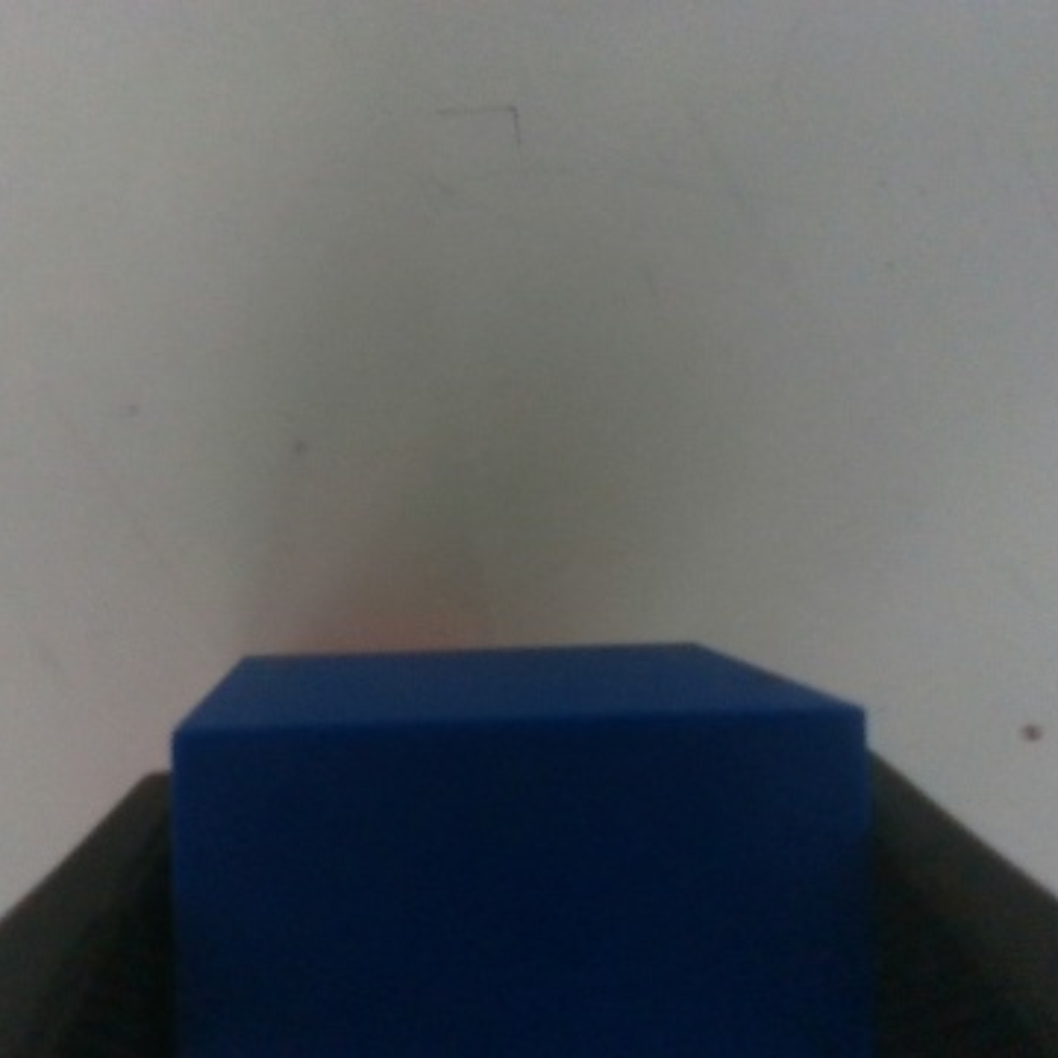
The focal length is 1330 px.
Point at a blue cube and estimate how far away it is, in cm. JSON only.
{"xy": [518, 847], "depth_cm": 10.1}
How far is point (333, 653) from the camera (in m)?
0.23
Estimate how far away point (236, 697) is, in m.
0.18
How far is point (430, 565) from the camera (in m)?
0.23
